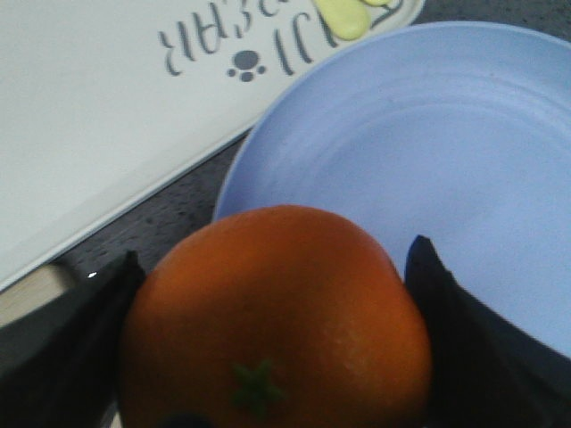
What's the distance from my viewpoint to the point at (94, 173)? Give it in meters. 0.23 m
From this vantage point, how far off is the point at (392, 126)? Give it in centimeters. 22 cm
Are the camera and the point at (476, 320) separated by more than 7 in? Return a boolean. false
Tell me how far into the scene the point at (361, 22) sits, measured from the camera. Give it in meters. 0.23 m
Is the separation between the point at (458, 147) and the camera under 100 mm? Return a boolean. false
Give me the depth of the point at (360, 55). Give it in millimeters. 205 mm
